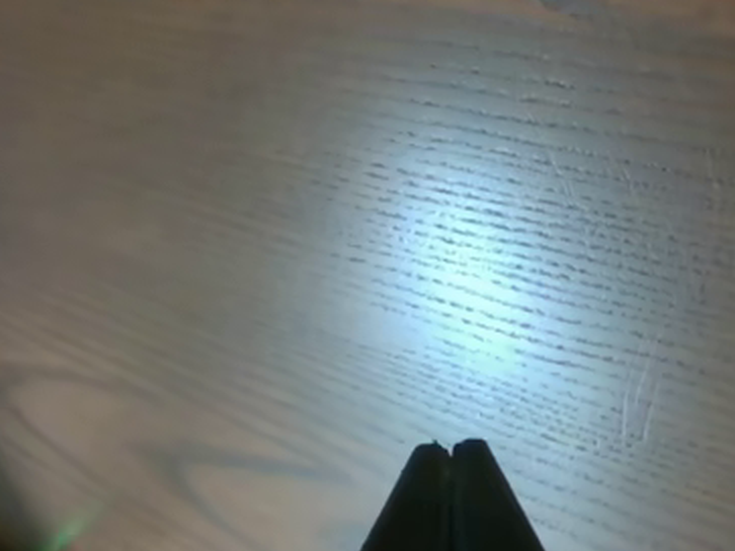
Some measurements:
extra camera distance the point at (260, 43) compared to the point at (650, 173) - 3.9 cm
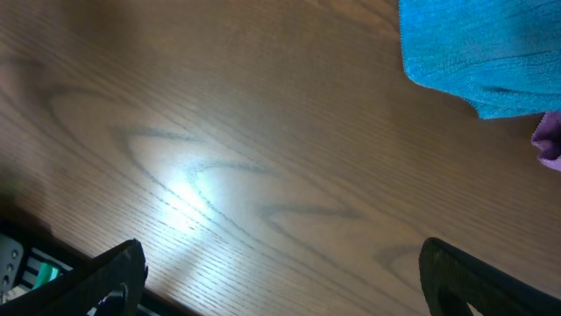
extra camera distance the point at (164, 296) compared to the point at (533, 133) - 7.2 cm
